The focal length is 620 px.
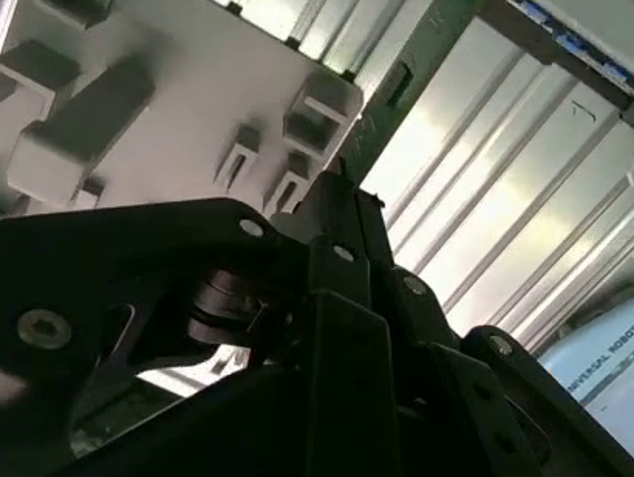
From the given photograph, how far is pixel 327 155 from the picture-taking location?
35.8 cm

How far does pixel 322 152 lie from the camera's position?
1.176 ft

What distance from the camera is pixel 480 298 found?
0.463m

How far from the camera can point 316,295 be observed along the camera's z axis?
0.335 ft

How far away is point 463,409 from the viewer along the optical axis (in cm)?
9.0

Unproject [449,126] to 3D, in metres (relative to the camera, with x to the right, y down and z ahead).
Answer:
(0.085, -0.072, 0.397)

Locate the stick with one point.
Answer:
[429,27]

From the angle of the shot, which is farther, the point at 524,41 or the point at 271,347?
the point at 524,41

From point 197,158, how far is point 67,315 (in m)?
0.332

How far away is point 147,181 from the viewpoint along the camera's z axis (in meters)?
0.407

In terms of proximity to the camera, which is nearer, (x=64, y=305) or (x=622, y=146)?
(x=64, y=305)

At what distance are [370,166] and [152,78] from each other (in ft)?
0.804

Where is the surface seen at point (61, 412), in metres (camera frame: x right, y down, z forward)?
(-0.030, 0.021, 0.071)

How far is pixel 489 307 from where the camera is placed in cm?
46.8

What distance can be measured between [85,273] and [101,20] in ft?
0.997

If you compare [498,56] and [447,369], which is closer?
[447,369]

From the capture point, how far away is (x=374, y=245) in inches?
5.65

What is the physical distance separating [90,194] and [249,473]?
1.185ft
